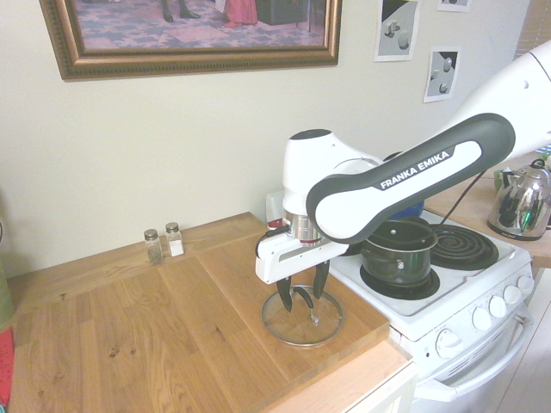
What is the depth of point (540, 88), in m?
0.365
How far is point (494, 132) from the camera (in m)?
0.368
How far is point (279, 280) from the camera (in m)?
0.644
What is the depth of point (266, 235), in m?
0.575
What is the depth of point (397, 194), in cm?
41.7
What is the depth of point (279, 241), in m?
0.587
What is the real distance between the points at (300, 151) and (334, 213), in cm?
13.3
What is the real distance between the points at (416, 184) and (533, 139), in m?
0.131
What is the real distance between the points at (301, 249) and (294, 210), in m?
0.084
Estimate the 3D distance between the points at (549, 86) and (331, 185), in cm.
25.1
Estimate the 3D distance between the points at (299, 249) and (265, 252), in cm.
6.9
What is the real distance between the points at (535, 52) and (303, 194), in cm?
33.4
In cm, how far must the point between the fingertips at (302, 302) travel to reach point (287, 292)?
7.1
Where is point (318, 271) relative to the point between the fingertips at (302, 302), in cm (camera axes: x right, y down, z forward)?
3.0, -6.5, -1.0
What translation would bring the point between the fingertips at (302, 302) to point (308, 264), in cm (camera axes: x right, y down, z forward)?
0.6, -8.7, -6.0
